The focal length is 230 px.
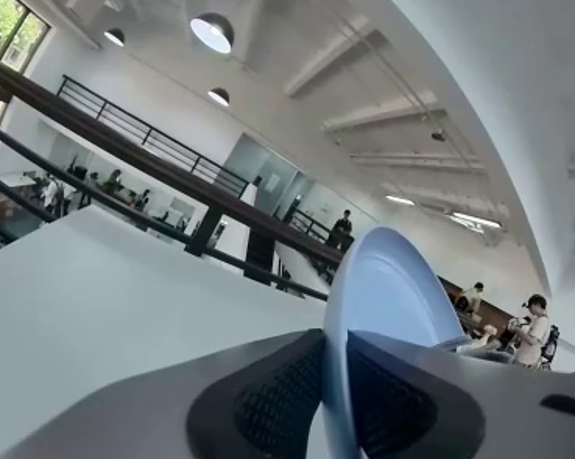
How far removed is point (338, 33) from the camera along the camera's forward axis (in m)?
3.01

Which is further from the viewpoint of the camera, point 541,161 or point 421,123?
point 421,123

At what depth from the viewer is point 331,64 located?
388.6 cm

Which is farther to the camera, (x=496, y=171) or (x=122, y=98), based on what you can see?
(x=122, y=98)

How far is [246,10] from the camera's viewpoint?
331.5 cm

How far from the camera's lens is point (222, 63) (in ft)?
17.05

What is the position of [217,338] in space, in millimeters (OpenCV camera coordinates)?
(-160, 243, 504)

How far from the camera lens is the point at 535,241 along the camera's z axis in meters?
1.91

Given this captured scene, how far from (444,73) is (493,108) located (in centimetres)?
55.7

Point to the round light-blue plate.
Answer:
[376,288]

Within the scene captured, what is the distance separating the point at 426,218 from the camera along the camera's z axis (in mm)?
6086

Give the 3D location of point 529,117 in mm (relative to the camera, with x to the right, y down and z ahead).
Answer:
(2116, -1000, 1309)

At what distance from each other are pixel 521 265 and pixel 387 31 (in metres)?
5.75

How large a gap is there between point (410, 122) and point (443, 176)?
1.67m

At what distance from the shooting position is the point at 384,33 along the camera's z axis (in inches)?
38.78

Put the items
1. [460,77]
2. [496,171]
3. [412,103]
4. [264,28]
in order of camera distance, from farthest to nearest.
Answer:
[264,28] → [412,103] → [496,171] → [460,77]

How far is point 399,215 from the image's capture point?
21.714 ft

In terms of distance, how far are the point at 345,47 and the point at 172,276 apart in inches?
161.69
